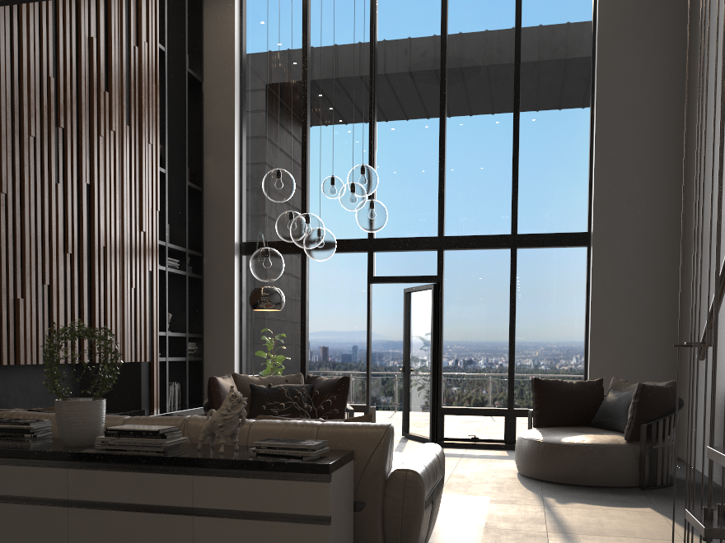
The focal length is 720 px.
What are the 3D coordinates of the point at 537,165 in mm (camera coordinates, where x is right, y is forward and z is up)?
(2041, 8763, 1209)

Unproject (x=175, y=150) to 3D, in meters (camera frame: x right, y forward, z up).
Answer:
(-2.25, 8.98, 1.43)

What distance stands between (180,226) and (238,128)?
153 centimetres

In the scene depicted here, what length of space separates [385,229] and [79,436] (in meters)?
6.33

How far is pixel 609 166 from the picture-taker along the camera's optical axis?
8327mm

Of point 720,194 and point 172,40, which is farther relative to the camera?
point 172,40

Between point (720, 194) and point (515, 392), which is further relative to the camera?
point (515, 392)

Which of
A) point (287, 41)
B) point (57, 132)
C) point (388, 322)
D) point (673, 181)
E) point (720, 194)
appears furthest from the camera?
point (388, 322)

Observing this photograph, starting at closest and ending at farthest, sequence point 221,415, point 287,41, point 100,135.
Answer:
1. point 221,415
2. point 100,135
3. point 287,41

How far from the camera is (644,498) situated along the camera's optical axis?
5.49 m

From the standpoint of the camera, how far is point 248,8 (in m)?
9.79

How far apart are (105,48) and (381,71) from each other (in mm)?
3450

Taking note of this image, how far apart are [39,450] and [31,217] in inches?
132

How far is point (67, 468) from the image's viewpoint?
2.93 metres

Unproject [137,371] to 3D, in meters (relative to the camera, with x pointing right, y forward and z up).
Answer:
(-2.33, 7.36, -1.03)

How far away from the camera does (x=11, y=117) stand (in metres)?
5.72

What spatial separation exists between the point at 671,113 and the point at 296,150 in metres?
4.36

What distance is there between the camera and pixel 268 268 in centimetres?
492

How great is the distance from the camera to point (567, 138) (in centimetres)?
873

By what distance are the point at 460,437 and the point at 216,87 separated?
209 inches

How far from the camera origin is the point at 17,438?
310cm

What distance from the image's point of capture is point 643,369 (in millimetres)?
7984

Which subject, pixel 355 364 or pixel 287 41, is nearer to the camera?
pixel 355 364
